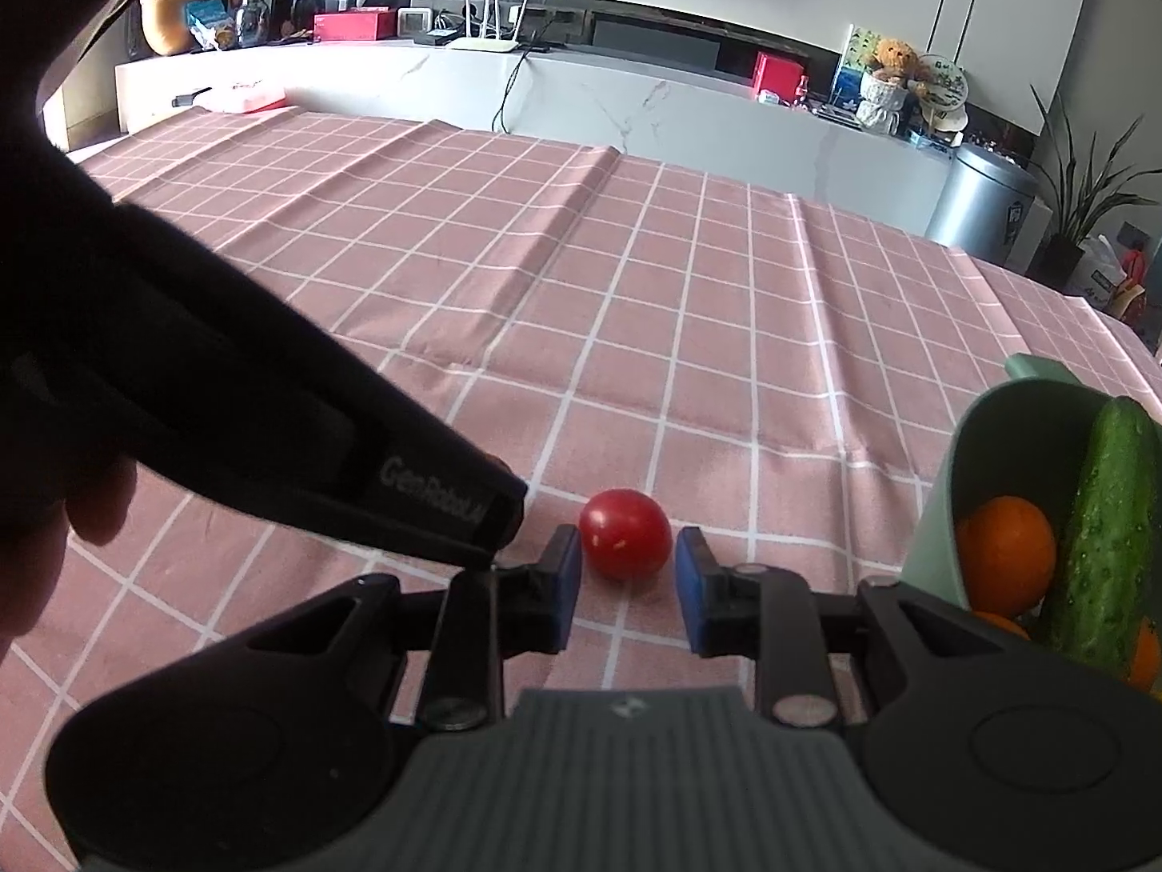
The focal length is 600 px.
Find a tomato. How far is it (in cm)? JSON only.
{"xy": [624, 533], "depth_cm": 17.1}
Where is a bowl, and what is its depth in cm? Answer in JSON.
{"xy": [1032, 419], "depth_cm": 16.4}
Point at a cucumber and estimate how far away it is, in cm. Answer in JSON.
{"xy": [1108, 539], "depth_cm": 13.6}
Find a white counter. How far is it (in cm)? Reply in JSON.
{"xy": [640, 99], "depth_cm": 147.9}
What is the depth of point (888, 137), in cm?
149.2
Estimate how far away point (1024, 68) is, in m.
1.40
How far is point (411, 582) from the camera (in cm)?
16.4
